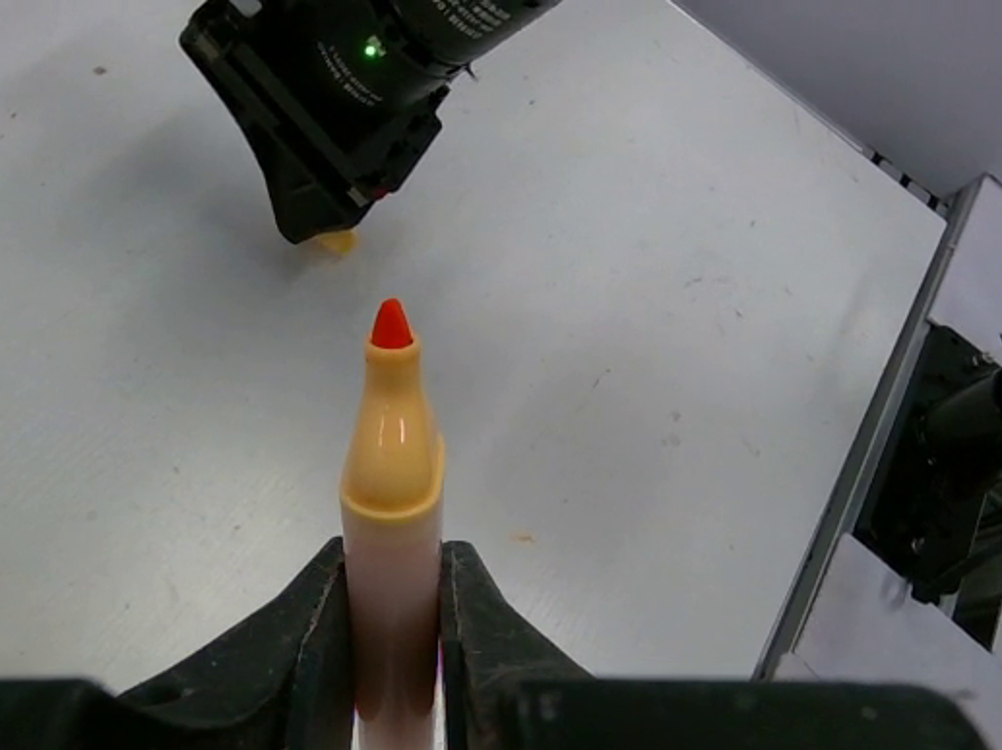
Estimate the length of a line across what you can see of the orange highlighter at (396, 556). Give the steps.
Physical size ≈ 1.4 cm
Endpoints: (345, 554), (438, 558)
Apparent size = √((438 - 345)² + (558 - 554)²) = 93 px
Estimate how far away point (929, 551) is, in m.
0.46
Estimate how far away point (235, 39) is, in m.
0.28
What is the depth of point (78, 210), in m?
0.38
